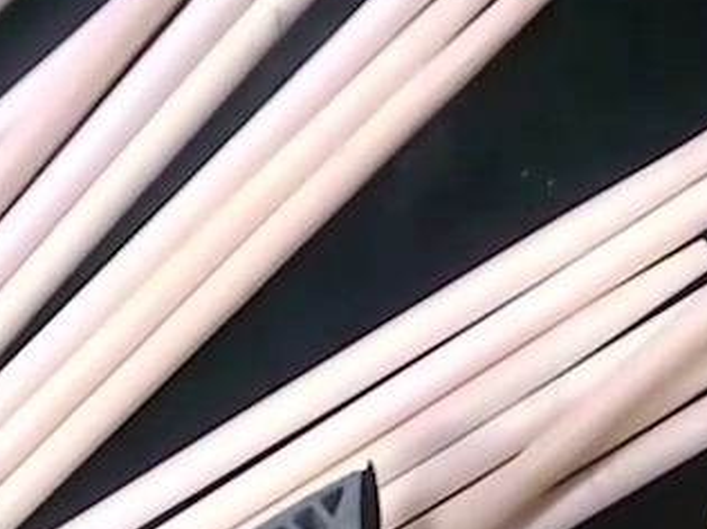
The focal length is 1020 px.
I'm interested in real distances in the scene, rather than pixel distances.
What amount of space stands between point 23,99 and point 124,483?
54 mm

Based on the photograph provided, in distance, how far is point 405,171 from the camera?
13.6cm

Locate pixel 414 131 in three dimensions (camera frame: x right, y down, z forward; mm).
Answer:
(8, -17, 136)

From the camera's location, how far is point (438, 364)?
5.27 inches

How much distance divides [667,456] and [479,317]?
30 millimetres

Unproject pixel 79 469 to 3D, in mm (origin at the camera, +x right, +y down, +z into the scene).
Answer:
(-38, 29, 144)

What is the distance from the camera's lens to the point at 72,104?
144 millimetres

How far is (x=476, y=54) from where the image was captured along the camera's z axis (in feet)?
0.440

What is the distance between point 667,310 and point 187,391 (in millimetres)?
65

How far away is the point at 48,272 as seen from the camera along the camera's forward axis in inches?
5.67

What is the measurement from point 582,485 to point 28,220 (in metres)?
0.083

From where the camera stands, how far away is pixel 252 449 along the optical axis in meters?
0.138

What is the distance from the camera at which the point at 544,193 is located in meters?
0.133

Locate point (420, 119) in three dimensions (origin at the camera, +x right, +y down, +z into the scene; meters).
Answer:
(0.009, -0.019, 0.135)

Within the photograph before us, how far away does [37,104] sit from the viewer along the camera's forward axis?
5.70 inches

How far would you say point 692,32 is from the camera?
0.428ft

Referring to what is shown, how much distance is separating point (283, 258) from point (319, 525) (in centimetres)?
3.9
